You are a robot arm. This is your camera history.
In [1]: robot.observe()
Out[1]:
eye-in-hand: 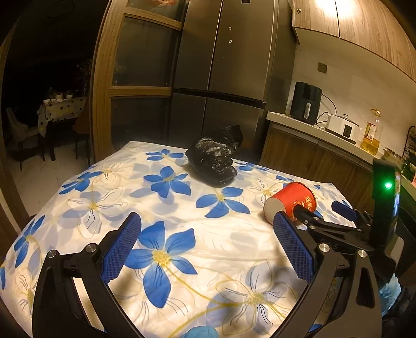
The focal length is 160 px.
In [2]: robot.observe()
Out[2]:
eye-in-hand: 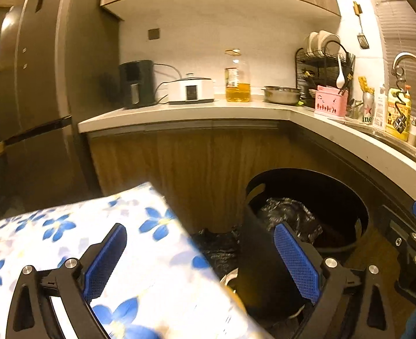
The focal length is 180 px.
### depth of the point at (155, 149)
It's about 30.7 inches away.

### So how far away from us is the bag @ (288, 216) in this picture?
It's about 11.7 inches away.

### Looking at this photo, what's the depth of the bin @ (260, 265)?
9.2 inches, roughly.

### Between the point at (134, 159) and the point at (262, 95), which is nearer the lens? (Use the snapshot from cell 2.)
Closer: the point at (134, 159)

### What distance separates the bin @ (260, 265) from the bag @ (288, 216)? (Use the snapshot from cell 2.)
Best guess: 4.4 inches.

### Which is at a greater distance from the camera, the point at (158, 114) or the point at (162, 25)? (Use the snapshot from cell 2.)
the point at (162, 25)

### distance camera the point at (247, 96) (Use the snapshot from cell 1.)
Approximately 31.2 inches.

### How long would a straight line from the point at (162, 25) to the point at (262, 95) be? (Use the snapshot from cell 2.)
Looks like 35.6 inches.

